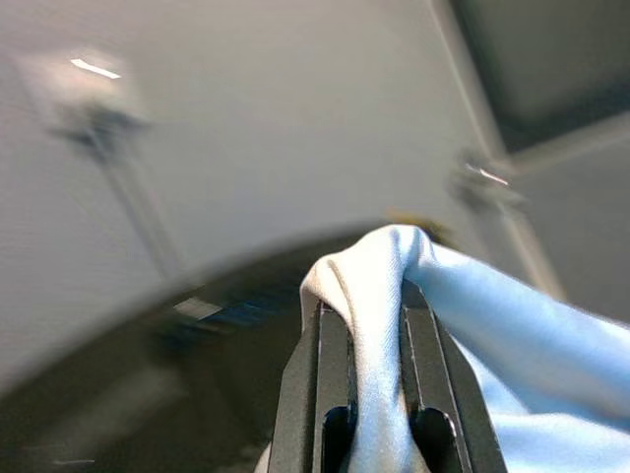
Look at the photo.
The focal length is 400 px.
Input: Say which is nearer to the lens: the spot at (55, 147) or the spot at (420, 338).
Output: The spot at (420, 338).
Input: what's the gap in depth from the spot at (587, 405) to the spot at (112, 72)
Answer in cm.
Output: 34.6 cm.
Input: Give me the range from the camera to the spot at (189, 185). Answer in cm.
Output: 46.9 cm.
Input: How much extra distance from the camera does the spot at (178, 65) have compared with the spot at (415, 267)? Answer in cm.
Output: 39.0 cm.
